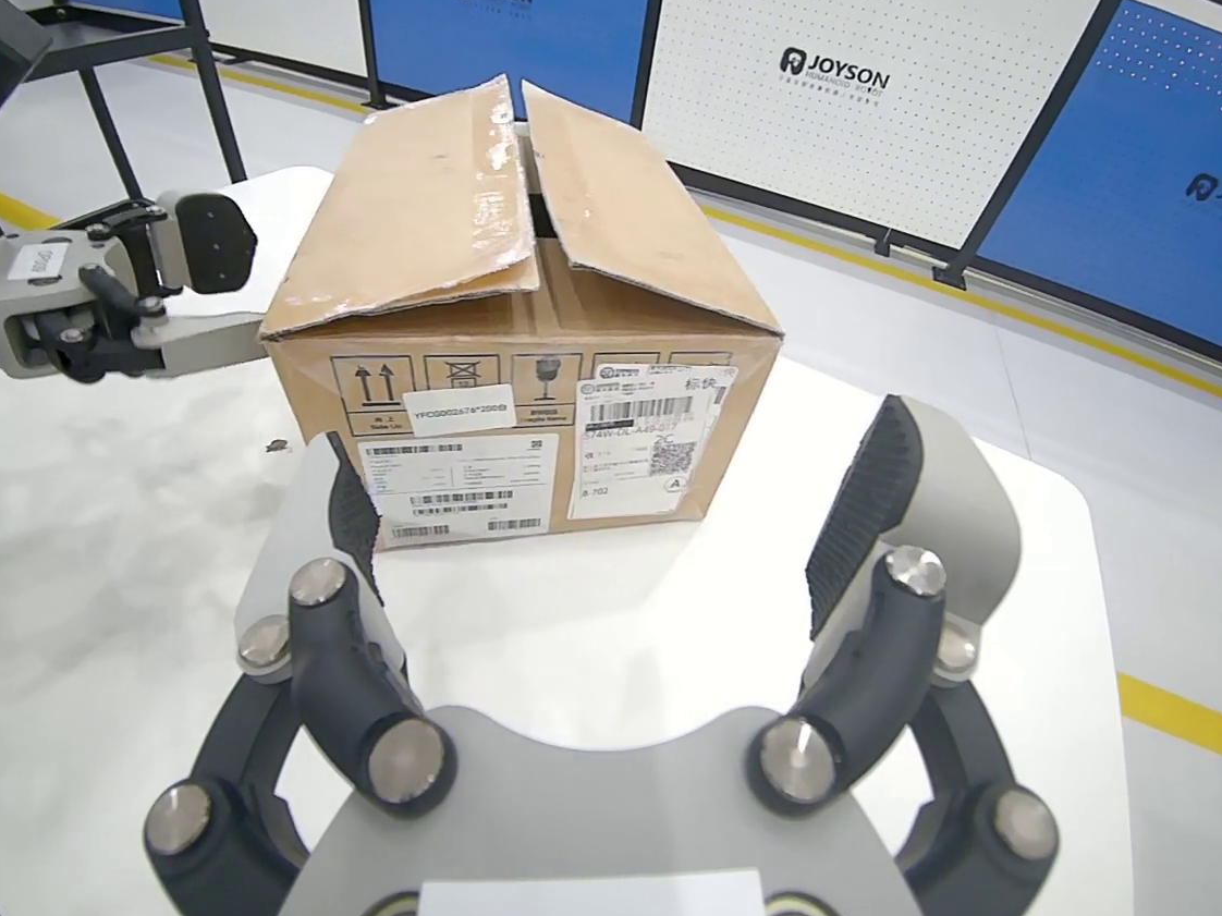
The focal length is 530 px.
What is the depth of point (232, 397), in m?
0.398
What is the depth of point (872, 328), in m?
1.728
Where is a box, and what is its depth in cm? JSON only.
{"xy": [528, 341], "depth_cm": 24.0}
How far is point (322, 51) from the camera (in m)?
2.607
